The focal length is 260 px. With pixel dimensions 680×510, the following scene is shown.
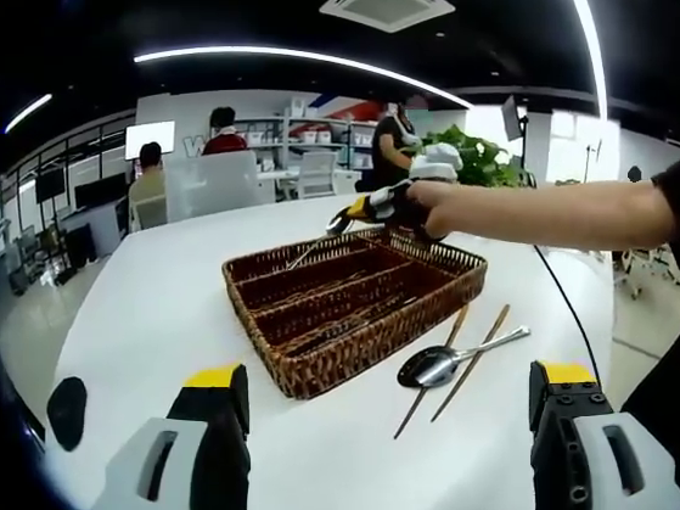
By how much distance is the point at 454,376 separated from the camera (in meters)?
0.22

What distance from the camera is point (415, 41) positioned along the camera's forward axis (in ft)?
7.80

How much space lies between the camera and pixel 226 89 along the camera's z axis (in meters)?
3.48

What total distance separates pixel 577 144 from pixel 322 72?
4735 millimetres

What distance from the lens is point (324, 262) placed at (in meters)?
0.39

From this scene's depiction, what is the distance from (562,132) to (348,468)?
548.2 centimetres

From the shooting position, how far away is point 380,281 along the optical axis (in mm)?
344

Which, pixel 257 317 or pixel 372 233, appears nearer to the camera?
pixel 257 317

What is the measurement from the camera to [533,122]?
3424 mm

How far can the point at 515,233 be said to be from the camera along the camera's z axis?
232 millimetres

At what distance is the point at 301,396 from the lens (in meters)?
0.20

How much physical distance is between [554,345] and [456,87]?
5193 mm

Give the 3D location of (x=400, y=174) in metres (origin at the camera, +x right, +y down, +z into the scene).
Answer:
(0.367, -0.499, 1.506)

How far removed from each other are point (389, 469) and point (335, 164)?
9.214 ft

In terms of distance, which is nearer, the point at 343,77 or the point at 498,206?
the point at 498,206

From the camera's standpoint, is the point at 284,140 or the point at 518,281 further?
the point at 284,140

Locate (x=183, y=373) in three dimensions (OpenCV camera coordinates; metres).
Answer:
(-0.179, 0.127, 0.224)
